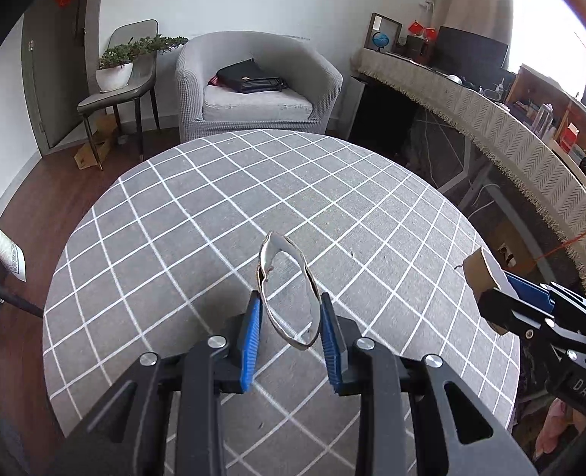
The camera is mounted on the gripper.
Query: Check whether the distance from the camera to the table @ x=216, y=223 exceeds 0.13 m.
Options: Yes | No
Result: Yes
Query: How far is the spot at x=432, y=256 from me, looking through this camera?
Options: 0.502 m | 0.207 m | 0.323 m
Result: 0.207 m
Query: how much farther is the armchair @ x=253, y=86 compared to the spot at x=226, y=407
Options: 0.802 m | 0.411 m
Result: 0.802 m
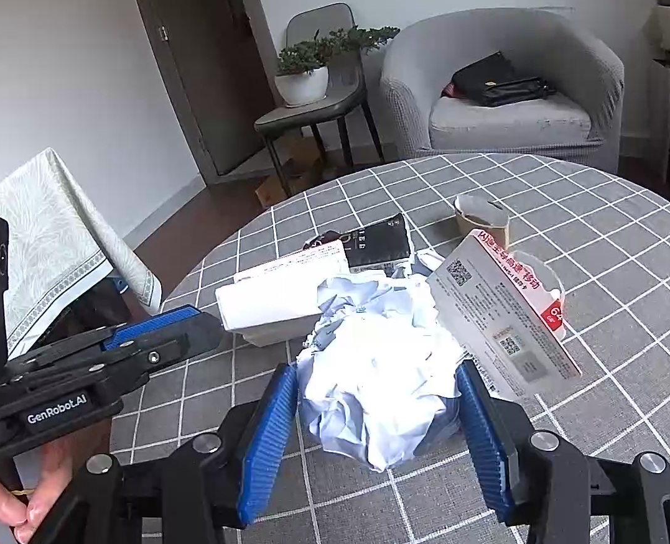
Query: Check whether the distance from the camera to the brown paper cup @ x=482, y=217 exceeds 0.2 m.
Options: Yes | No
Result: Yes
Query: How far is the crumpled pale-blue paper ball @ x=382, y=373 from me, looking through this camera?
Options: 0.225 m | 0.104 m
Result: 0.104 m
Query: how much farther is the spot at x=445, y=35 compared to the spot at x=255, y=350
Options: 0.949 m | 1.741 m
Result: 0.949 m
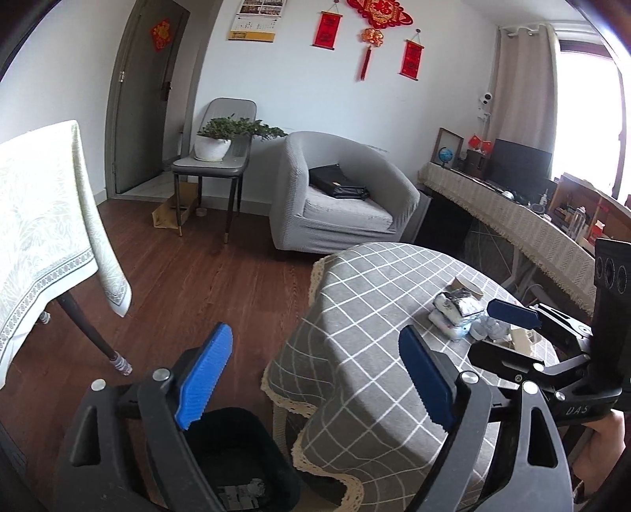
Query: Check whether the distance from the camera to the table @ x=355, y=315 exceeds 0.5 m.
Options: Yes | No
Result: No
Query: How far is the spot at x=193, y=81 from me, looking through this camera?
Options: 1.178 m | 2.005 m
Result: 1.178 m
